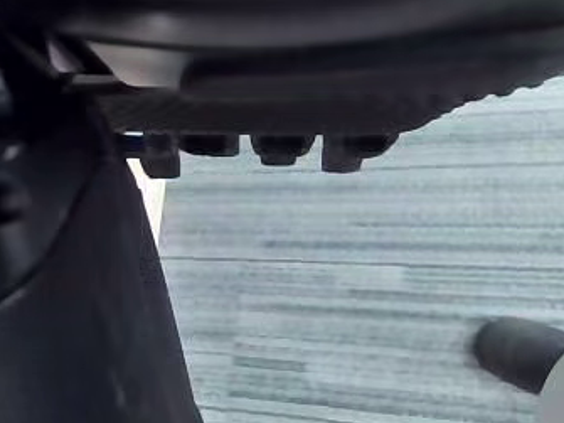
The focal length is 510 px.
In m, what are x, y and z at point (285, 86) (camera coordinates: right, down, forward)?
(0.000, -0.015, 0.063)

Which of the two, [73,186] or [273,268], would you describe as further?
[273,268]

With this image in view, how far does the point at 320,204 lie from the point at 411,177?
0.355ft

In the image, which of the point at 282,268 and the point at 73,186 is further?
the point at 282,268

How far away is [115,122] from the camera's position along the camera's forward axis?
77 mm

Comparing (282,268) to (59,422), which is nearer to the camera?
(59,422)

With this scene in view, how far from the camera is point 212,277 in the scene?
63.8cm

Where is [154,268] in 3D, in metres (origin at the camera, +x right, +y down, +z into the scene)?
(-0.021, 0.009, 0.079)

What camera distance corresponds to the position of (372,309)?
23.46 inches

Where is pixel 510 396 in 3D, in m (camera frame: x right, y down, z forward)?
(0.236, 0.195, 0.551)

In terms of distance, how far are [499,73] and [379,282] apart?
552 millimetres

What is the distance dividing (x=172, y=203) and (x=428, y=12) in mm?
646

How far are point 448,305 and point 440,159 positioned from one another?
0.562ft

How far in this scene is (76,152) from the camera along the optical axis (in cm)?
5.6

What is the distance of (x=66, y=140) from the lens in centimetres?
5.5

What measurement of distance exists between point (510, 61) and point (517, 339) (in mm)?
540

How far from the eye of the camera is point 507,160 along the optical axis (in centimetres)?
62.0

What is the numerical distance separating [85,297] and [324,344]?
0.563 metres

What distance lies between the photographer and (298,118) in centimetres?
8.0

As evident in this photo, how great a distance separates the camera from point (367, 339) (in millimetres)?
586

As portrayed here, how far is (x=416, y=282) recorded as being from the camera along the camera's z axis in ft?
1.959
